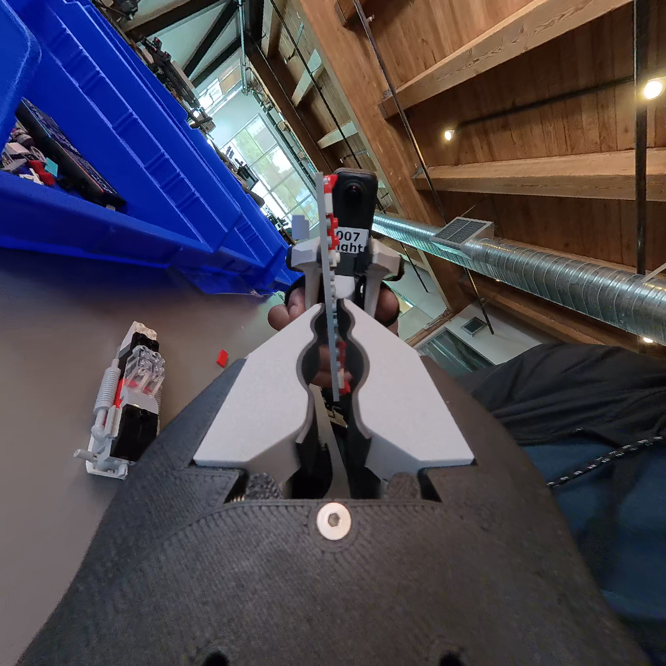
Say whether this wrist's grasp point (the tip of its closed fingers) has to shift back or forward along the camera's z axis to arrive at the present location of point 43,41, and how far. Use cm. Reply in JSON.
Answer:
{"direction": "forward", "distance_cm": 11.7}

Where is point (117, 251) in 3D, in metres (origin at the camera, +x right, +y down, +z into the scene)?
(-0.146, -0.055, 0.190)

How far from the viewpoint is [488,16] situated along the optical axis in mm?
2478

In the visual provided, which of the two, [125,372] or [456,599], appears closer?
[456,599]

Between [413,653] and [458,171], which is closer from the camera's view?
[413,653]

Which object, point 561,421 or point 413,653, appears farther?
point 561,421

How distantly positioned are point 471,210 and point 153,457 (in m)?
5.071

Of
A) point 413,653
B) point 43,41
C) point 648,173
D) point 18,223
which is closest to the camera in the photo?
point 413,653

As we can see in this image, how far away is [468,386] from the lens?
0.427m

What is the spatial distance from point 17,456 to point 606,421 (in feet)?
1.408

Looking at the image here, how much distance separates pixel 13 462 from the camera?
10.3cm

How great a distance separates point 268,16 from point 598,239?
6376 mm

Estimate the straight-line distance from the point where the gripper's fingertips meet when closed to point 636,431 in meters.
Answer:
0.321

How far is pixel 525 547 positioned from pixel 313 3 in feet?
18.401

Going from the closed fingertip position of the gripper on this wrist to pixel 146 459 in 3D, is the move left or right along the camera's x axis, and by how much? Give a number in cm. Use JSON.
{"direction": "left", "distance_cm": 4.3}

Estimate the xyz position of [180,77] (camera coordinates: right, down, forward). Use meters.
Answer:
(-1.645, -2.760, 3.014)

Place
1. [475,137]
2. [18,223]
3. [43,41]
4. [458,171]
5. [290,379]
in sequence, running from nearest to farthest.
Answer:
[290,379], [18,223], [43,41], [475,137], [458,171]

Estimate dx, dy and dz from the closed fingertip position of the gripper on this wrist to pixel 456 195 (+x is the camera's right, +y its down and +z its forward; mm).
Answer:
(1925, -2131, 4210)

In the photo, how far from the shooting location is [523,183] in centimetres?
292.8

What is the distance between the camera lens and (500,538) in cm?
4.8

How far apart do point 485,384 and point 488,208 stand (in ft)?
15.140

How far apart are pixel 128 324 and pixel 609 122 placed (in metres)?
3.571

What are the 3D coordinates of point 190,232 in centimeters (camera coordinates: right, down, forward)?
(-15.0, -10.6, 29.4)

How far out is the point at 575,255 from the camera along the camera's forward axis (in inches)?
133.24

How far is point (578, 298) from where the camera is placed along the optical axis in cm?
238.1

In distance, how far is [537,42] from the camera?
2.012m

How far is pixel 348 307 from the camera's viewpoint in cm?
12.4
